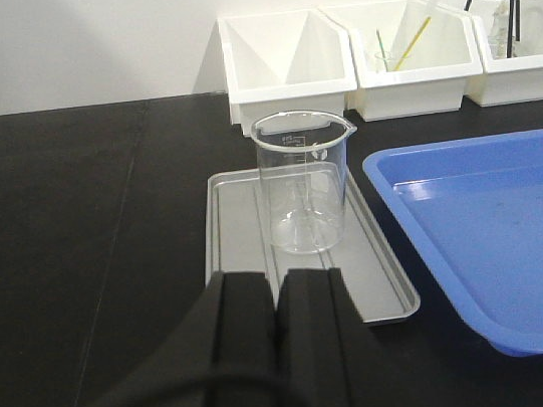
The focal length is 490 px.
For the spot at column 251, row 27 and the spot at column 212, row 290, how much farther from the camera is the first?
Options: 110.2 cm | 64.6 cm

64.6 cm

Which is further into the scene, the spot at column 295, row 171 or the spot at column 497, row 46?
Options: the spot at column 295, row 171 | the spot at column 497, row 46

the spot at column 497, row 46

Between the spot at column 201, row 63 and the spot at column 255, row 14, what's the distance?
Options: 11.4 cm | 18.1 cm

11.4 cm

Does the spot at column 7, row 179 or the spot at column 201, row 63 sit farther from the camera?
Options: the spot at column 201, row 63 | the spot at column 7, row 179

the spot at column 201, row 63

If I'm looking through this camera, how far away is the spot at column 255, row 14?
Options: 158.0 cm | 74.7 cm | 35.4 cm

74.7 cm

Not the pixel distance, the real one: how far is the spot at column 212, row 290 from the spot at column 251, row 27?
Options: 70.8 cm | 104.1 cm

70.8 cm

